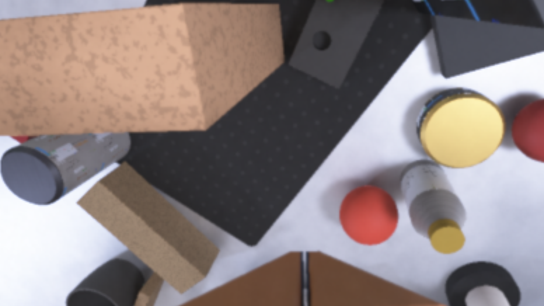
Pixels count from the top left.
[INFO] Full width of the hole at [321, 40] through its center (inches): 0.8in
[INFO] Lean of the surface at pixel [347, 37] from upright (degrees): 90 deg
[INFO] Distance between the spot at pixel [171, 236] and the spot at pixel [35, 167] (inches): 6.8in
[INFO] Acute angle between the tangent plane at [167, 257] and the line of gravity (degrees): 90 deg
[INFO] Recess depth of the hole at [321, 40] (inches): 0.6in
